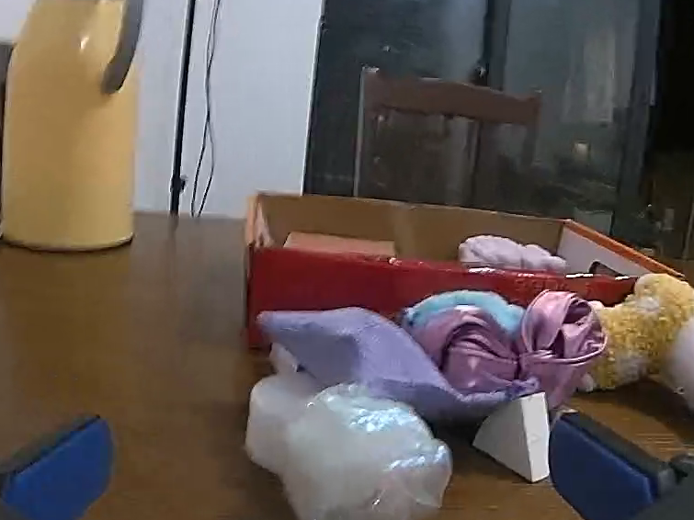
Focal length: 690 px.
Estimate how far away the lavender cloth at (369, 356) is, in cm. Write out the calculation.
Physical size ≈ 13.0 cm
Edge pixels: (258, 319), (506, 402)
Size in pixels = sqrt((506 - 258)^2 + (402 - 319)^2) = 262 px
Depth = focal length * physical size / size in pixels = 690 * 13.0 / 262 = 34.2 cm
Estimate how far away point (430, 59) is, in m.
2.232
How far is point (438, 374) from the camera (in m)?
0.327
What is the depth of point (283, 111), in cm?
210.7
